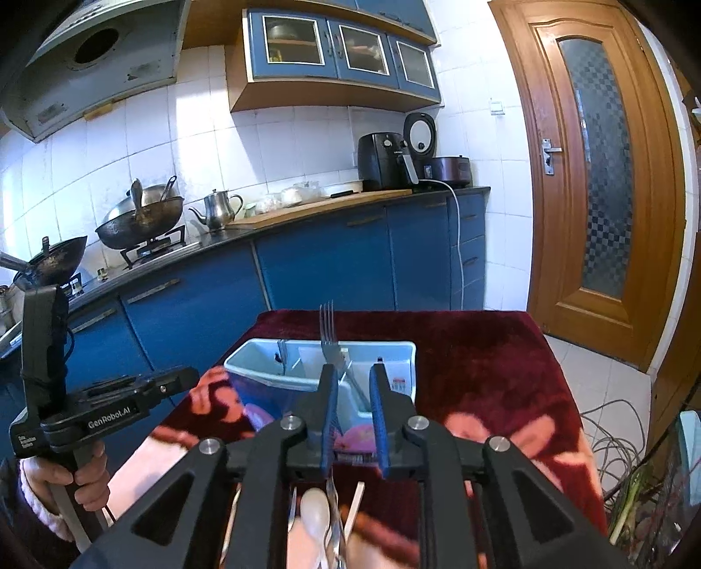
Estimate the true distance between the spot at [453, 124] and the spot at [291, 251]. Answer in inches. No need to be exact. 50 inches
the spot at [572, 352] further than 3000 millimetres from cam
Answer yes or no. no
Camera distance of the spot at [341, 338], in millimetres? 483 millimetres
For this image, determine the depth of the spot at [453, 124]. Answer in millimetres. 1212 millimetres
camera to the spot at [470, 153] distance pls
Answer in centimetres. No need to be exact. 123 centimetres
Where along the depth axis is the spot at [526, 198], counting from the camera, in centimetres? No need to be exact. 108 centimetres
